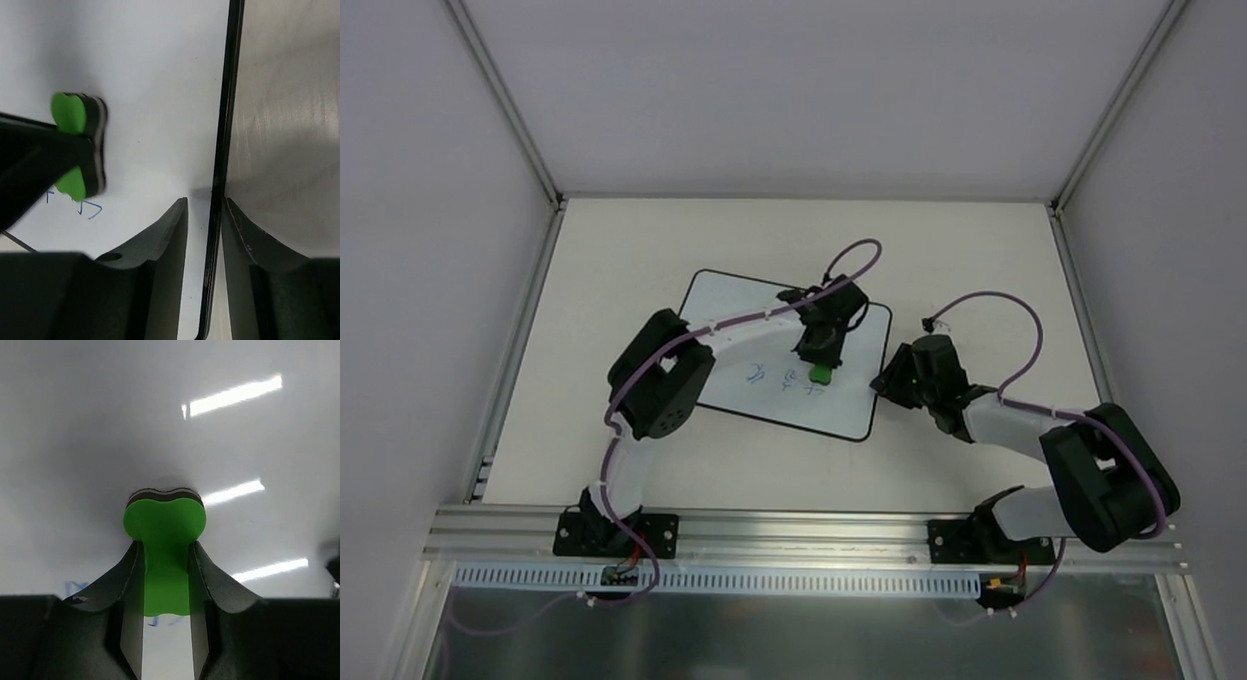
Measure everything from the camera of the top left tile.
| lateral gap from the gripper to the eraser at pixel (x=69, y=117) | 87 mm to the left. |
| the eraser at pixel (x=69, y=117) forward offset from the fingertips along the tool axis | 60 mm. |
